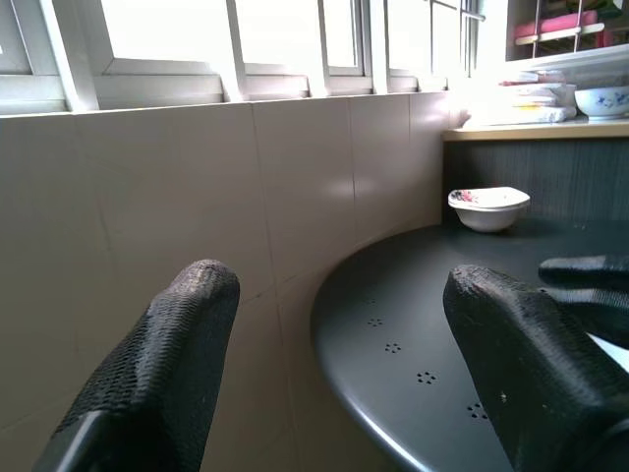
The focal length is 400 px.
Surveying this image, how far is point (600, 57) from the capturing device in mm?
798

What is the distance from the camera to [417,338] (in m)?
0.399

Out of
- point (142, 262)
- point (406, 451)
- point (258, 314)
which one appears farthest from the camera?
point (258, 314)

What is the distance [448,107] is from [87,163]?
73.2cm

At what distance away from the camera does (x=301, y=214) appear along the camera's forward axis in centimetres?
53.0

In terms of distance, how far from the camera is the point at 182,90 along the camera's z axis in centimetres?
45.8

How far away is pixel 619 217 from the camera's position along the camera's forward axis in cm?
67.6

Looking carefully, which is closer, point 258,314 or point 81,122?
point 81,122

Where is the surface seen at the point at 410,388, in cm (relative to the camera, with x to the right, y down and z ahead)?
(8.2, 12.7, 33.5)

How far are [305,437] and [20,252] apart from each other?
1.565 ft

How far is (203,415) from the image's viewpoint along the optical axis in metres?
0.074

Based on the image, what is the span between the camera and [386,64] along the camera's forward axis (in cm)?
74.1

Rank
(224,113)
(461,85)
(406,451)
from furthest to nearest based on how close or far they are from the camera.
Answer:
(461,85) > (224,113) > (406,451)

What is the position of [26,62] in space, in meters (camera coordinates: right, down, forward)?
(-0.258, -0.160, 0.349)

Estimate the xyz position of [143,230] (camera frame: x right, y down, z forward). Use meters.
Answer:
(-0.159, -0.009, 0.366)

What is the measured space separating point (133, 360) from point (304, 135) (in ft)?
1.565

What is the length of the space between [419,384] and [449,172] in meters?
0.607

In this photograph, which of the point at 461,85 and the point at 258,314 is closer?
the point at 258,314

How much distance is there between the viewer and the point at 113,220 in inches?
13.57

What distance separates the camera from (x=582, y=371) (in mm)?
59

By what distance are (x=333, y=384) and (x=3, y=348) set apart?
10.39 inches

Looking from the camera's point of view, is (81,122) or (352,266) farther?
(352,266)

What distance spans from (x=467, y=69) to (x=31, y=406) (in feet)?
3.625
